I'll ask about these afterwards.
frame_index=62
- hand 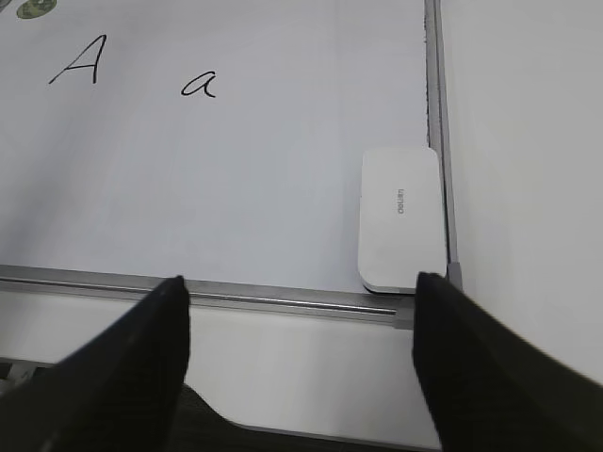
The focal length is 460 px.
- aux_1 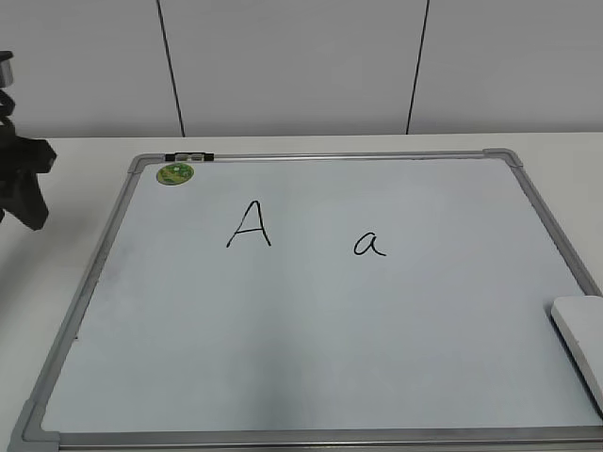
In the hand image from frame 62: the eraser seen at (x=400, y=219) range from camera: 34.7 cm
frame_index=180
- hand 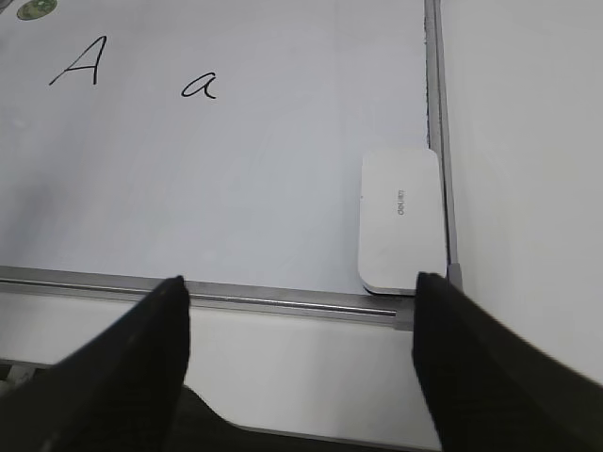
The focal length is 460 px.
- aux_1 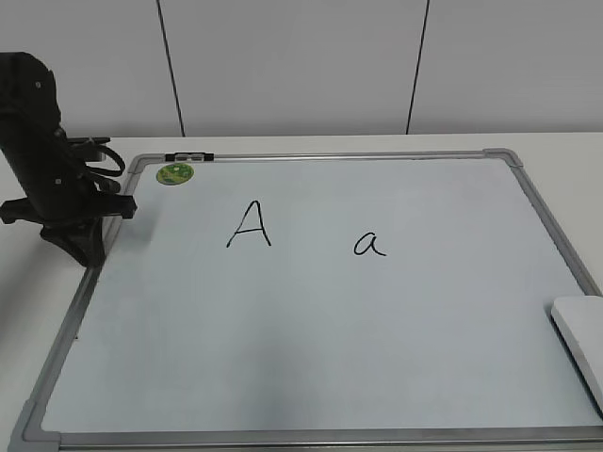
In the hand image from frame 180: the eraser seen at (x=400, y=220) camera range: 34.7 cm
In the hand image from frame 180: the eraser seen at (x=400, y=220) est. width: 6.3 cm
